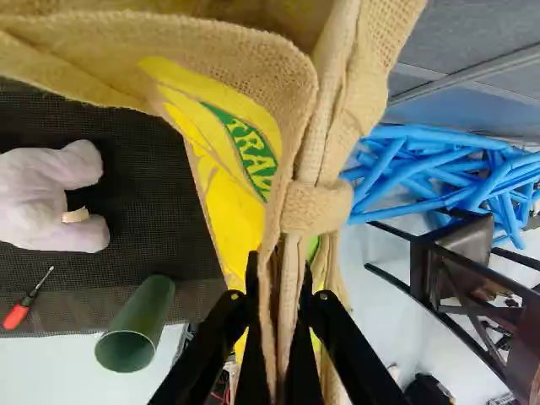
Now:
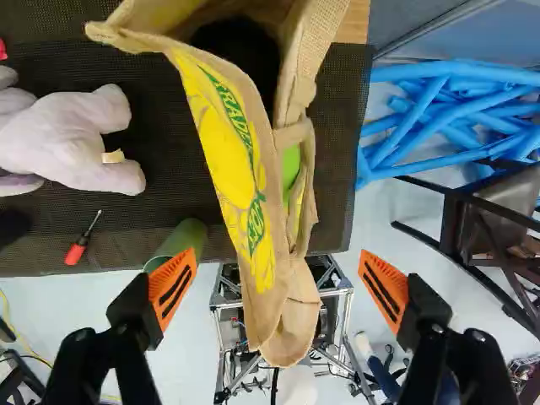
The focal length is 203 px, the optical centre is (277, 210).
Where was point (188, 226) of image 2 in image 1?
[154, 286]
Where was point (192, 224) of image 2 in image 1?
[159, 284]
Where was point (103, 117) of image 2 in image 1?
[70, 174]
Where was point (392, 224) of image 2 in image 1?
[365, 266]
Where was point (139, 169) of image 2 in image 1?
[104, 225]
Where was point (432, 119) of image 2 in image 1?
[394, 172]
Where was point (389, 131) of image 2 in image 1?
[358, 180]
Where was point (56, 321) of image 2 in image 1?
out of view
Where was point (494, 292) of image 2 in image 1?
[463, 338]
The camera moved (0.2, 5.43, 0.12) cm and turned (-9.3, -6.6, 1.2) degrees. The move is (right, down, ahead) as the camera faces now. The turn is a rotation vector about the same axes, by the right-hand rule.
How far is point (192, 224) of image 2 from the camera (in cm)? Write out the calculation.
Match in image 1: (159, 284)
Lens distortion: small
With the camera's turn undone = (159, 284) rotated by (9.3, 6.6, -1.2) degrees = (194, 247)
Parallax in y = 247 − 224 = 23 px
Pixels from centre = 247 − 210 = 37 px
Depth = (focal length × move down − pixels from centre × move ahead) / parallax = (203 × 5.43 − 37 × 0.12) / 23 = (1102.29 − 4.44) / 23 = 1097.85 / 23 = 47.7 cm
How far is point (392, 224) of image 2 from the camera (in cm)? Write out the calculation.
Match in image 1: (365, 266)
Lens distortion: small
With the camera's turn undone = (365, 266) rotated by (9.3, 6.6, -1.2) degrees = (392, 232)
Parallax in y = 232 − 224 = 8 px, too small to triangulate
Depth ≈ 134.6 cm
